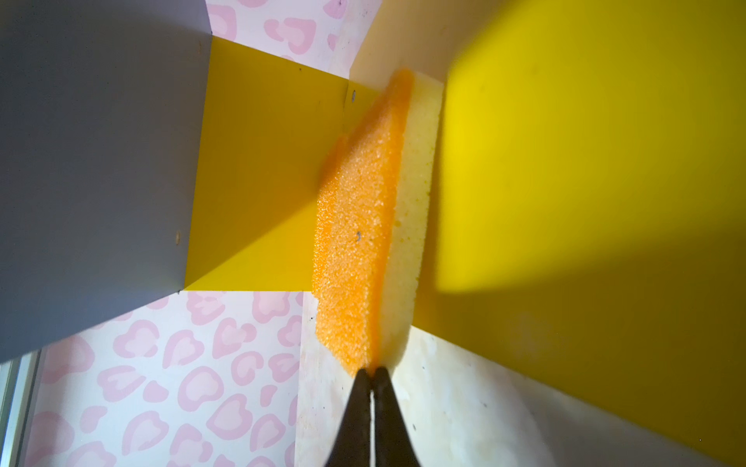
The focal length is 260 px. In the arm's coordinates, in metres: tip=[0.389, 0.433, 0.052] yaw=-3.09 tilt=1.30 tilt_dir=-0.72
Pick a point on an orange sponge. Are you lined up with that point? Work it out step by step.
Orange sponge: at (374, 195)
Where the gripper would land if lowered straight down: (457, 373)
Error right in the picture ≈ 0.004 m
Error up in the picture ≈ 0.067 m
Picture right, in the arm's axes = (cos(yaw), sin(yaw)) = (cos(-3.09), sin(-3.09)) = (-0.999, -0.052)
Picture up, in the arm's axes = (-sin(yaw), cos(yaw)) = (0.052, -0.999)
Move = error right × picture right + error up × picture up = 0.004 × (-0.999, -0.052) + 0.067 × (0.052, -0.999) = (-0.001, -0.067) m
Target = tip + move = (0.389, 0.433) + (-0.001, -0.067) = (0.388, 0.366) m
Length of the move = √((-0.001)² + (-0.067)²) = 0.067 m
Lined up (within 0.02 m)? 0.067 ≥ 0.02, so no
